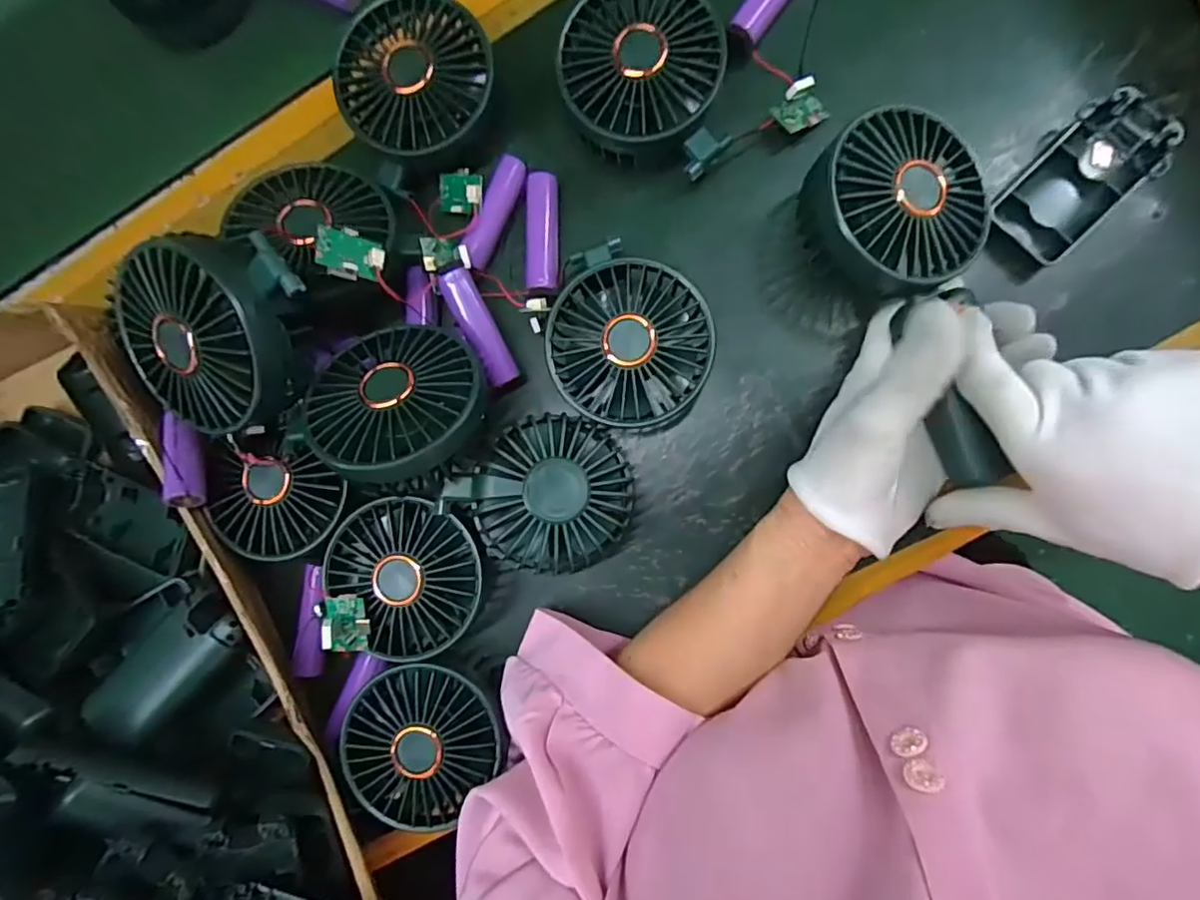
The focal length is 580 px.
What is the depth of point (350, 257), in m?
0.282
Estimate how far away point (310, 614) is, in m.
0.338
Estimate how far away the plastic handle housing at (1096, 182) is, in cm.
31.2
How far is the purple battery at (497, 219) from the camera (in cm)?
33.8
